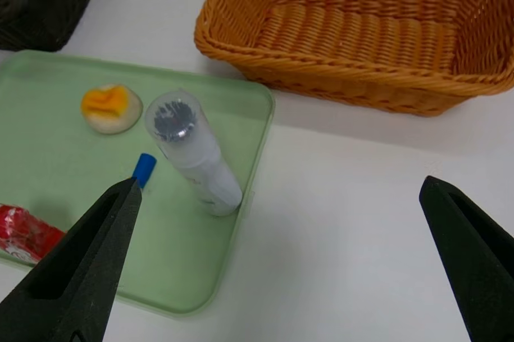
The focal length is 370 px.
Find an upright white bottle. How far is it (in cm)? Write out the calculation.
Position in the image: (194, 151)
Edges: (172, 165), (218, 143)
Apparent size = sqrt((218 - 172)^2 + (165 - 143)^2) = 51 px
Actual size ≈ 3.8 cm
Distance from the camera = focal length * actual size / apparent size = 370 * 3.8 / 51 = 27.6 cm
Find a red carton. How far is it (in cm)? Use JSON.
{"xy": [12, 230], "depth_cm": 29.6}
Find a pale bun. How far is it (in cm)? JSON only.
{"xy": [111, 108], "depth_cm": 40.3}
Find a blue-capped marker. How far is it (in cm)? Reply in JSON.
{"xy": [144, 169], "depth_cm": 39.1}
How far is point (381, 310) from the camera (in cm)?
31.9
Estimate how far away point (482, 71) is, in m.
0.329
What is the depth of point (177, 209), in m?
0.382
